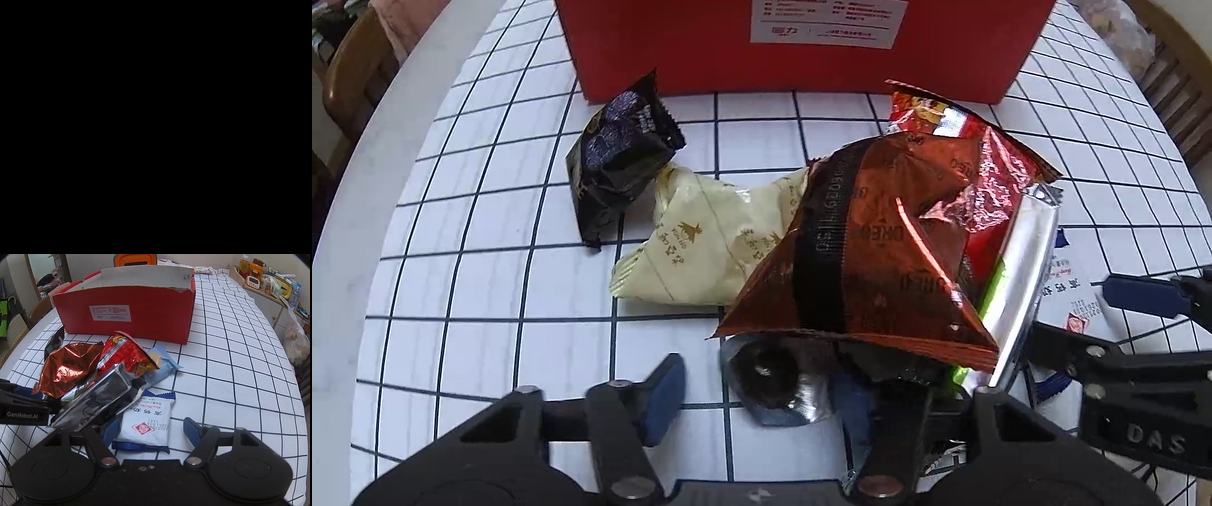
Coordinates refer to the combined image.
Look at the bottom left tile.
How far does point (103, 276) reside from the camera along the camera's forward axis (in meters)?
0.33

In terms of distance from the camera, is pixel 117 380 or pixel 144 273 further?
pixel 144 273

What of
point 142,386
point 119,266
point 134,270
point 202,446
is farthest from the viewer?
point 119,266

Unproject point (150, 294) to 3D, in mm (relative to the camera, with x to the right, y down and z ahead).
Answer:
(-2, -131, 179)

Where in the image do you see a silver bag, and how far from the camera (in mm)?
(96,401), 141 mm

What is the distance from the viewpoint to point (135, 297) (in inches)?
7.41

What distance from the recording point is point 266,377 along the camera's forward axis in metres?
0.21

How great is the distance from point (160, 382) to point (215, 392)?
8.1cm

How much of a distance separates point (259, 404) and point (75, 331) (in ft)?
1.30

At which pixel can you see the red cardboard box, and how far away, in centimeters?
(126,310), 21.3 centimeters

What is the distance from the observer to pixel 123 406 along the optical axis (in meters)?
0.16

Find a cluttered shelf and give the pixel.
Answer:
[271,283]

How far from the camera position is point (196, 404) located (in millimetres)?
188

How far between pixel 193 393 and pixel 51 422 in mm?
186

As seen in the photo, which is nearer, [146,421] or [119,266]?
[146,421]

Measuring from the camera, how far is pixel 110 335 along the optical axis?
27.7cm

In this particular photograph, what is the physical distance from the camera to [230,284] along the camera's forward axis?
51.2 cm

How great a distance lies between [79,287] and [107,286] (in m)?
0.18

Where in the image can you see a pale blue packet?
[163, 368]

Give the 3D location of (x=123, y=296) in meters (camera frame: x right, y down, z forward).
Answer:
(-0.045, -0.138, 0.189)

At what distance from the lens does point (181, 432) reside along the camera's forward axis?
0.17 metres

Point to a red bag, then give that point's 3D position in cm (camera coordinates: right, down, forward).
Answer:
(126, 353), at (-3.4, -4.2, 18.2)
